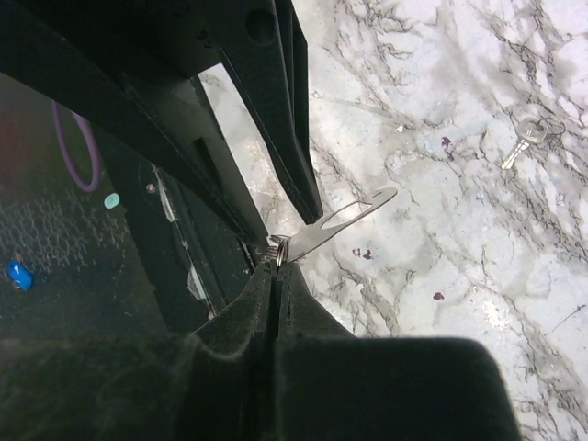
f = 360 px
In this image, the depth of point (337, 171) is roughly 379 millimeters.
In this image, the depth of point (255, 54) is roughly 99 millimeters.
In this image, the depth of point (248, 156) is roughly 404 millimeters.
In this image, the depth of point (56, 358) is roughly 32 millimeters.
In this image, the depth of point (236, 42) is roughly 96 millimeters.
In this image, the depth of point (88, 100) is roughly 98 millimeters.
